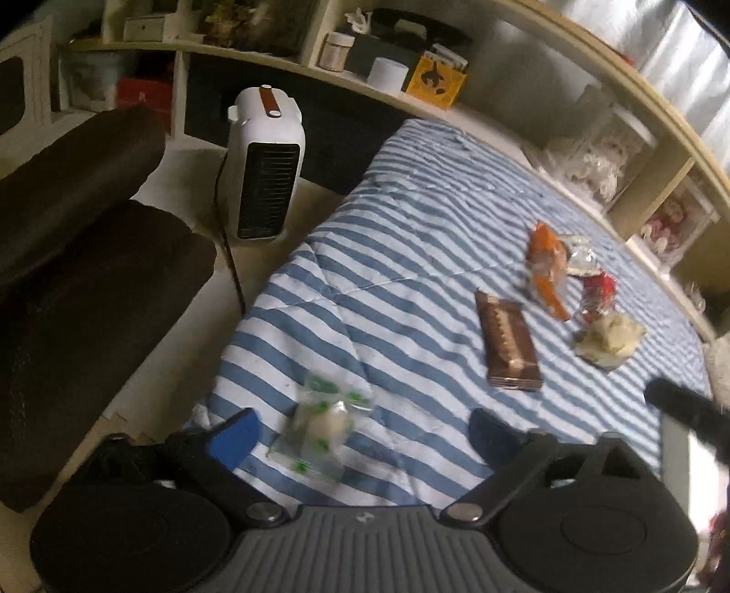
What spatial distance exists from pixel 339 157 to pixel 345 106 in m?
0.113

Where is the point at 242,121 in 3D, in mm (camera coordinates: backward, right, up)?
(-377, -166, 289)

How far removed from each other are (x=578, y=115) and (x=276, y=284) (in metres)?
0.630

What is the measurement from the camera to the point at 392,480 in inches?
6.97

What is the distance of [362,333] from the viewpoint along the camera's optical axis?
0.215 metres

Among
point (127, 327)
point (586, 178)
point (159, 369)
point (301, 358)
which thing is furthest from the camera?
point (586, 178)

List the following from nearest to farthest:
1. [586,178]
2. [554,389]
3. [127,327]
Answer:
1. [554,389]
2. [127,327]
3. [586,178]

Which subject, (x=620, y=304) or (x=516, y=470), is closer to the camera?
(x=516, y=470)

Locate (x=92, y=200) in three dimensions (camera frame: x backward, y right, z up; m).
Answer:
(-0.237, -0.267, 0.131)

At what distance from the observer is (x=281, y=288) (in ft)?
0.697

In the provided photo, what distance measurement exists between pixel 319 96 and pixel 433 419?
610 mm

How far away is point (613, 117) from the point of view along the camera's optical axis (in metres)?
0.380

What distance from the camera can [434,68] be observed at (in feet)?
1.520

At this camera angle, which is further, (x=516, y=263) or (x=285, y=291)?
(x=516, y=263)

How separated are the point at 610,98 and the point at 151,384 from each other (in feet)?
2.709

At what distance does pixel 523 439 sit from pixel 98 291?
39.5 cm

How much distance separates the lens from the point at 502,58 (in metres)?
0.548

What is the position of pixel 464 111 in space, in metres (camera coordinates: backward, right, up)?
(-0.573, 0.207, 0.457)

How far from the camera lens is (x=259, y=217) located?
1.569ft

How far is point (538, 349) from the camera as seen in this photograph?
28.1 centimetres

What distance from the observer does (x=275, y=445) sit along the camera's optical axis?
0.170 m

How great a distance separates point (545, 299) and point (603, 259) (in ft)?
0.827

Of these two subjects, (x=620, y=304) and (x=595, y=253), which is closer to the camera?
(x=620, y=304)
